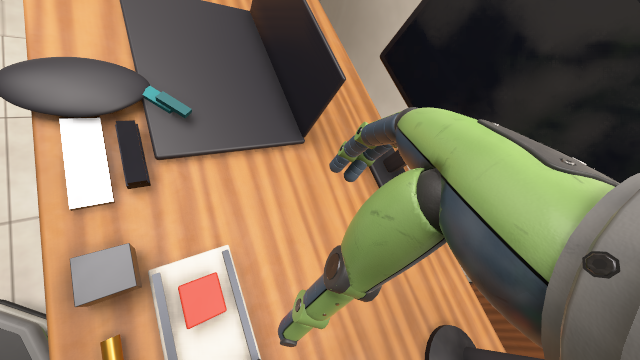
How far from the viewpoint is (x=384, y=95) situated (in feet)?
5.20

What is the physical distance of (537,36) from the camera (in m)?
0.38

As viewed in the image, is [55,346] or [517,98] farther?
[517,98]

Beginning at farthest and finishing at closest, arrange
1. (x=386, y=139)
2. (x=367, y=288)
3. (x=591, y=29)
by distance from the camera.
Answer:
(x=591, y=29), (x=386, y=139), (x=367, y=288)

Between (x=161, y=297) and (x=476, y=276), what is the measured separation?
0.42m

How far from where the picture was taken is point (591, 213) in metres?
0.04

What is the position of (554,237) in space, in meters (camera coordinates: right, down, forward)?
(0.045, 0.011, 0.044)

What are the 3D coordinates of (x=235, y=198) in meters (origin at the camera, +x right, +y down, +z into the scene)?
(-0.169, 0.037, 0.466)

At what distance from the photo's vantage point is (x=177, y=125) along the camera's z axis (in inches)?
18.09

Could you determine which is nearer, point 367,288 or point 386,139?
point 367,288

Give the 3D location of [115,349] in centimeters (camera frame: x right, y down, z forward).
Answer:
(-26.1, 21.6, 29.8)

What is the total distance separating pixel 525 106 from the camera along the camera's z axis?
1.337 ft

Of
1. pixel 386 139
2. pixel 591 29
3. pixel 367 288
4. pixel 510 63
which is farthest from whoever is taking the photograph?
pixel 510 63

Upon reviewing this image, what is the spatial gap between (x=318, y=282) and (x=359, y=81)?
2.778 feet

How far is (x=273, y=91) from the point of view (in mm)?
614

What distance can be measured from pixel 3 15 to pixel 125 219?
63.13 inches

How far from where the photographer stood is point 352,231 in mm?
95

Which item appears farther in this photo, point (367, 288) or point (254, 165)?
point (254, 165)

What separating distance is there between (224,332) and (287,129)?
42.9cm

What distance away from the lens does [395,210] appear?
7.9 centimetres

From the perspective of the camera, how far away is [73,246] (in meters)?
0.33

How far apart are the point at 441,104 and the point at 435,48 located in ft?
0.40

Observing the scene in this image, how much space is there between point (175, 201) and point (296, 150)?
0.28 meters
